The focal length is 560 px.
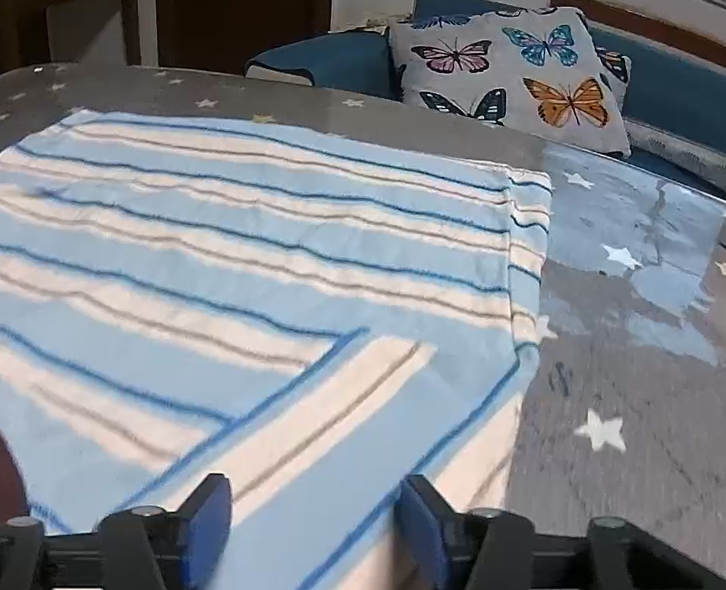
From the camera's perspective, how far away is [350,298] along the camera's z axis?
269 millimetres

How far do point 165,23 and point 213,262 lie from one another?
2452 millimetres

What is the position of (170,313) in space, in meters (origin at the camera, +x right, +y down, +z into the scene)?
(-0.088, 0.008, 0.250)

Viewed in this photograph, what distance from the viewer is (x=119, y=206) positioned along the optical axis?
1.092 feet

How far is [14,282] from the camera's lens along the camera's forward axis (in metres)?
0.260

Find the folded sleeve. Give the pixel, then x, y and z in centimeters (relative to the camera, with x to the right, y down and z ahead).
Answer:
(338,402), at (-0.9, 4.0, 20.6)

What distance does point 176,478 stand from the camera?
16.9 cm

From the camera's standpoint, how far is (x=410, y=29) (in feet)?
5.059

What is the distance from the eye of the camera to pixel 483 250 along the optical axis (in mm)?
311

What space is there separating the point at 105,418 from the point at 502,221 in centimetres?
25.4

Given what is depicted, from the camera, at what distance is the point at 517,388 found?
0.208m

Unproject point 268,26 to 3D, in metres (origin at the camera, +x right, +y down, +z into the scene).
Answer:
(-0.389, -1.189, 2.255)

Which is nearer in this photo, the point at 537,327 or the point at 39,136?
the point at 537,327

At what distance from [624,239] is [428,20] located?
143.1cm

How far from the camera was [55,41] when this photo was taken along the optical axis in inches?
97.82

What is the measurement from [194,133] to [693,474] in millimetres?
418

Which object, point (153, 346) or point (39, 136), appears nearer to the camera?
point (153, 346)
